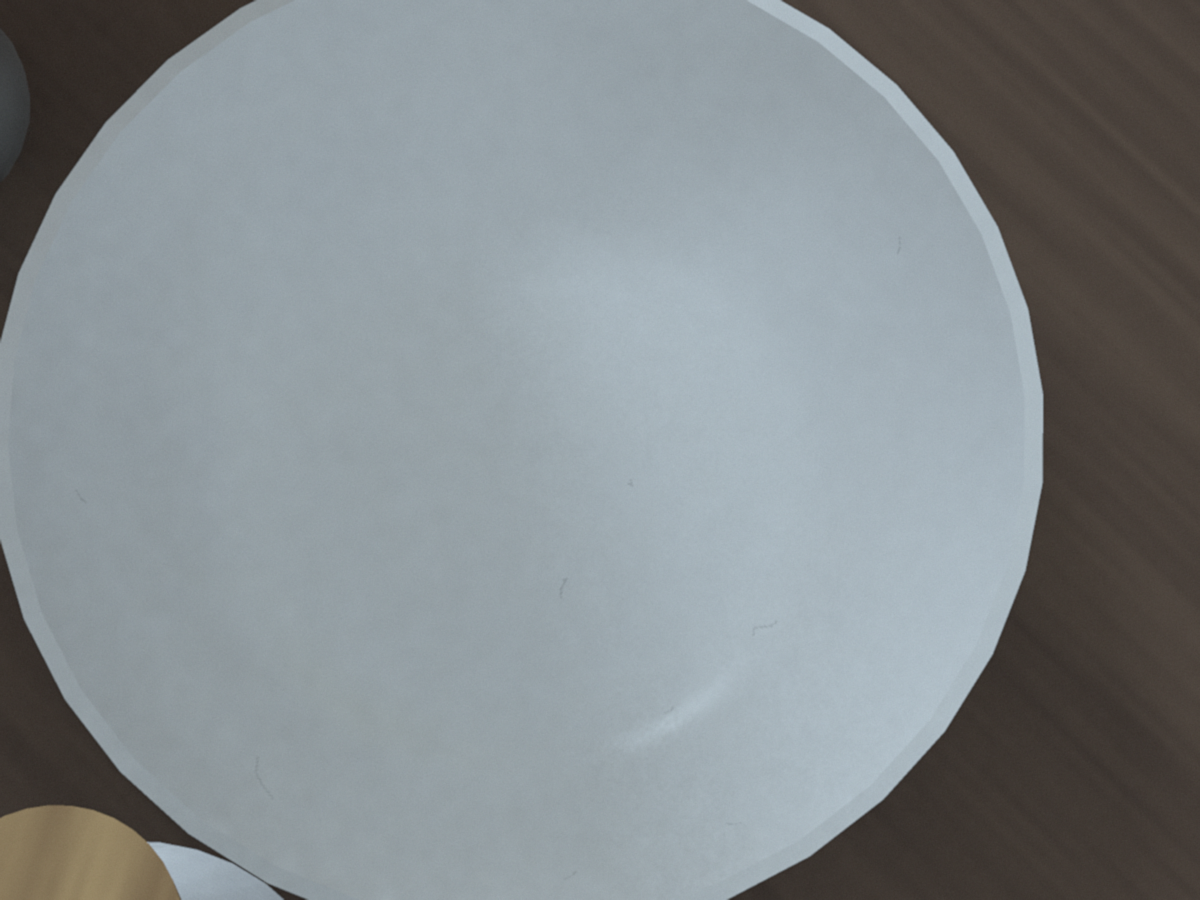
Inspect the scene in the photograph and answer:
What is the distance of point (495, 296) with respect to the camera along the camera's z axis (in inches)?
31.10

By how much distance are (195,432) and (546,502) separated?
6.1cm

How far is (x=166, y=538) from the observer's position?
0.768 m

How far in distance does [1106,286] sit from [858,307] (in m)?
0.047

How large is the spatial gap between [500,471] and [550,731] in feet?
0.152

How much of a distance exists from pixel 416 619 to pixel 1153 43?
0.166 m

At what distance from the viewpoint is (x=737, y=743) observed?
0.759m

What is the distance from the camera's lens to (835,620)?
766 mm

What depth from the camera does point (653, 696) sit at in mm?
770

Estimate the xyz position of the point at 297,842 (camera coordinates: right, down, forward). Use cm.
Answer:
(-4.9, 6.3, 73.8)

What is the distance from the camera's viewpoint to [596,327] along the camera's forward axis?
78.8 centimetres

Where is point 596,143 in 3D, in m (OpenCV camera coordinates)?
(-0.001, -0.053, 0.789)

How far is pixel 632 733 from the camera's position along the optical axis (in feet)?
2.516

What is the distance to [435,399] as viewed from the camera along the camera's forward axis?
2.574 ft

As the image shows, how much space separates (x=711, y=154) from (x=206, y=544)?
10.9 centimetres

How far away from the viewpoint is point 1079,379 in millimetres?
790

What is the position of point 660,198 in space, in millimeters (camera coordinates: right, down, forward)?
(10, -43, 790)

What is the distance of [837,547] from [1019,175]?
78 millimetres
